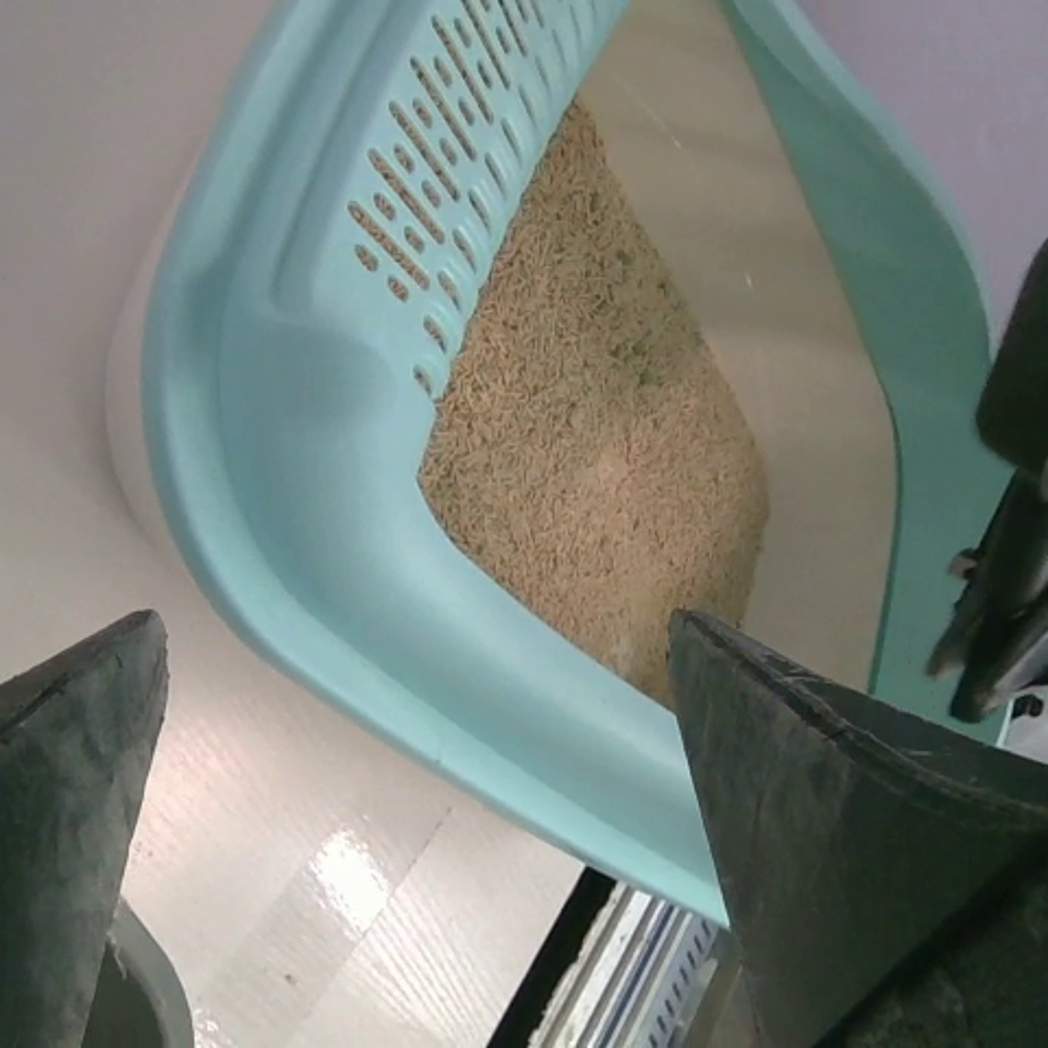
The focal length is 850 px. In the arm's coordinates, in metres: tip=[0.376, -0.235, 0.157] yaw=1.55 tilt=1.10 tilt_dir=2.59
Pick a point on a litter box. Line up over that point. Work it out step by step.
Litter box: at (302, 304)
Where the gripper would land: (245, 610)
Gap right in the picture ~ 0.012 m
Gap up in the picture ~ 0.069 m
Picture right, in the arm's axes = (cos(yaw), sin(yaw)) = (cos(1.55), sin(1.55)) = (0.021, 1.000)
Picture up, in the arm's axes = (-sin(yaw), cos(yaw)) = (-1.000, 0.021)
Move = gap right * picture right + gap up * picture up = 0.012 * (0.021, 1.000) + 0.069 * (-1.000, 0.021) = (-0.069, 0.013) m
Goal = tip + move = (0.376, -0.235) + (-0.069, 0.013) = (0.307, -0.222) m
Length of the move = sqrt((-0.069)**2 + 0.013**2) = 0.070 m
Lined up to begin with (within 0.02 m)? 0.070 >= 0.02, so no
